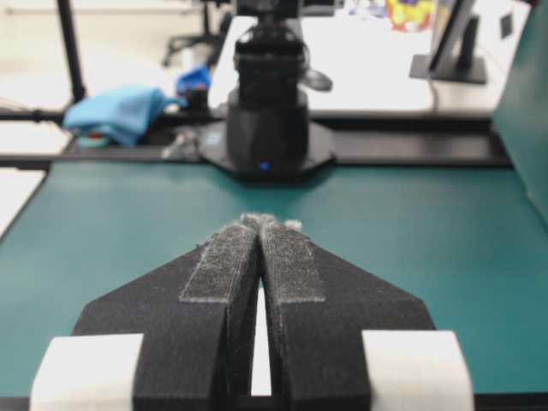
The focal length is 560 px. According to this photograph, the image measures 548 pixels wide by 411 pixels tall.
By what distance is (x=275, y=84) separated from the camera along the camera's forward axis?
2.358 ft

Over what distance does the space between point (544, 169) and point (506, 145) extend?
14.6 cm

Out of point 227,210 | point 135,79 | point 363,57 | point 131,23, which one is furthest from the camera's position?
point 131,23

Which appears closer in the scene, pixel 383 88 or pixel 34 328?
pixel 34 328

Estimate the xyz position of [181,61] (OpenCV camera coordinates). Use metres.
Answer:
(-0.522, -0.887, 3.235)

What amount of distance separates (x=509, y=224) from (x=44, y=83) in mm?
2797

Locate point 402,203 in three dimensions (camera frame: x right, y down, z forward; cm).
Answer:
(17.6, -1.4, 74.9)

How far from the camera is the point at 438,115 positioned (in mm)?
971

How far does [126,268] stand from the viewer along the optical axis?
61.3cm

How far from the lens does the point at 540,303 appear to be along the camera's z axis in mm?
577

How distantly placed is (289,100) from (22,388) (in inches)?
18.29

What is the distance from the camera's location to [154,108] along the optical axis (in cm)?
88.7

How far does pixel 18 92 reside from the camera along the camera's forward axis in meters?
2.85

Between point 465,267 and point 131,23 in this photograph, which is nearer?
point 465,267

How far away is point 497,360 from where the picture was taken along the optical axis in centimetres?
50.7

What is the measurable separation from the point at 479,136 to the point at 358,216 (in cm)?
33.8

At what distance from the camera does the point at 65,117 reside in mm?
918

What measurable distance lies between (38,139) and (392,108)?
0.61 meters

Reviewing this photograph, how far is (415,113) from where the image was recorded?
0.98 m

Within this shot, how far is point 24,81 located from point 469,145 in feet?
8.92

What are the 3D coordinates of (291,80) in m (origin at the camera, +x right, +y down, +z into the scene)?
(0.027, -0.172, 0.721)

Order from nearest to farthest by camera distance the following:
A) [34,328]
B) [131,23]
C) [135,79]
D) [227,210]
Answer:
[34,328]
[227,210]
[135,79]
[131,23]

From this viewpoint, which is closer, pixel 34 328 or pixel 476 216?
pixel 34 328
